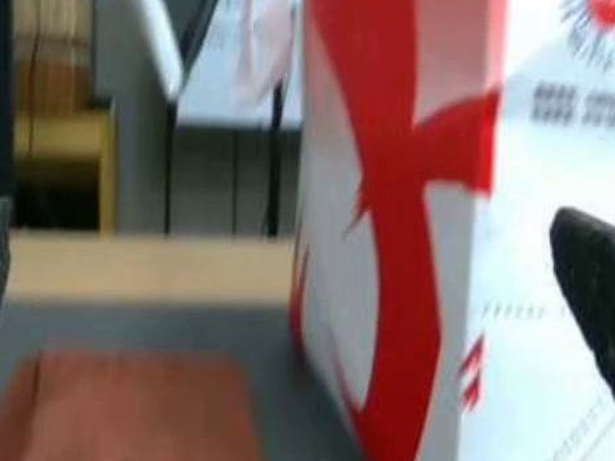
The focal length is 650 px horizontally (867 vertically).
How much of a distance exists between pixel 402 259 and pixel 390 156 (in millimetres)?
42

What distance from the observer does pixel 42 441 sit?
0.352m

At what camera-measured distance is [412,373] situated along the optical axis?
362 mm

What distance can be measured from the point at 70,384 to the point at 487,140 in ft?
0.939

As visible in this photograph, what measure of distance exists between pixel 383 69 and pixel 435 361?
0.383 ft

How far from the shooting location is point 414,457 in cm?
37.0

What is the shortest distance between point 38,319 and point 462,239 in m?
0.480

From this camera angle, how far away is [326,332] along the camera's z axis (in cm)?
45.9

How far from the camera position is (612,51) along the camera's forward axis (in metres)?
0.311

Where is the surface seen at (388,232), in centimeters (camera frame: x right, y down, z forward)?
(4.3, 0.0, 36.8)

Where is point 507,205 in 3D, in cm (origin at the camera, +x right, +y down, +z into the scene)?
(8.9, -0.9, 30.9)

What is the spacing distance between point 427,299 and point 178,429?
0.160 meters

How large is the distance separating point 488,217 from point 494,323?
0.130ft

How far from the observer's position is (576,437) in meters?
0.348

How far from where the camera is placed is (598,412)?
349mm

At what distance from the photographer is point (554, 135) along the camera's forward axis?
0.309 metres

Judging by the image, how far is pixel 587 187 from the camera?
32.0 centimetres

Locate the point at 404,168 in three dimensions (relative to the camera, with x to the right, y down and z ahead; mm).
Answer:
(49, -24, 347)
